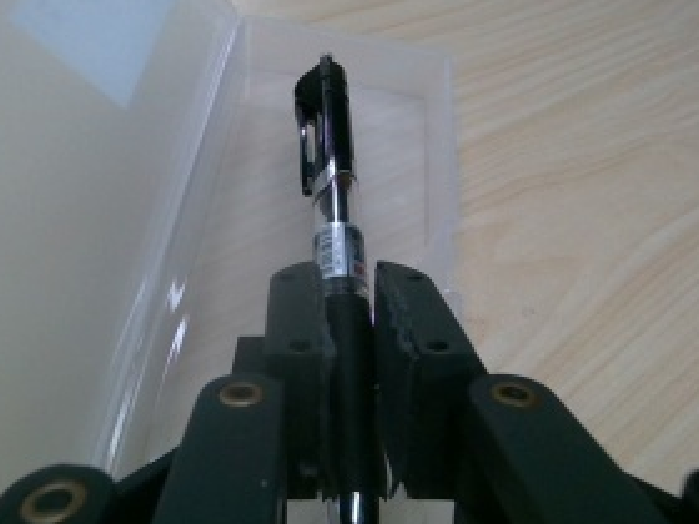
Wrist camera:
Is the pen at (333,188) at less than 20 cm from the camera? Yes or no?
Yes
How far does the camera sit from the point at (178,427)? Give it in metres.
Close to 0.123 m.
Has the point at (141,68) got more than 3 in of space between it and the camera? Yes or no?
Yes
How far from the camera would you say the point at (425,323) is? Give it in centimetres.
About 8.4 cm.
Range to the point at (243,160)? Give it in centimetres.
17.1 cm from the camera.
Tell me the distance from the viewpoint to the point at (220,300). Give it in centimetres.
Approximately 14.3 cm.
